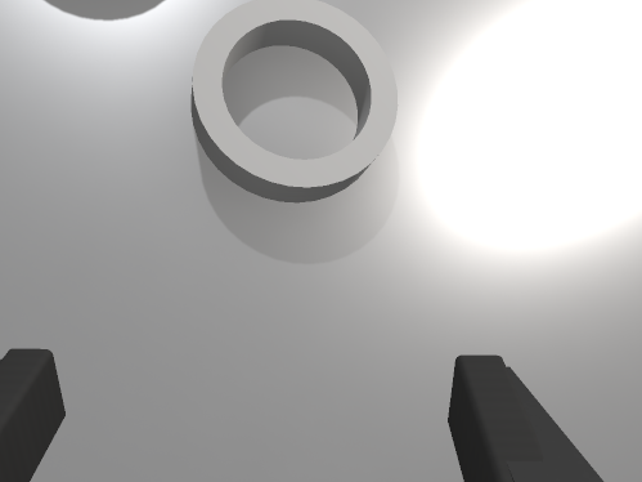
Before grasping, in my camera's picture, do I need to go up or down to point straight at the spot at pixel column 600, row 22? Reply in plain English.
Go up.

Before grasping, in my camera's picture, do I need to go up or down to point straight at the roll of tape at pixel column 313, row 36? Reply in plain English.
Go up.

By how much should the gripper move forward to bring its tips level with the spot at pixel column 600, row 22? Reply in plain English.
13.4 inches.

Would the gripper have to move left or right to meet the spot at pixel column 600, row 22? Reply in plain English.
Right, as far as I can tell.

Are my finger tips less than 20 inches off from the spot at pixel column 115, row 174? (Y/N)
Y

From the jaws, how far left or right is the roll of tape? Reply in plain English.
0.3 inches to the right, more or less.

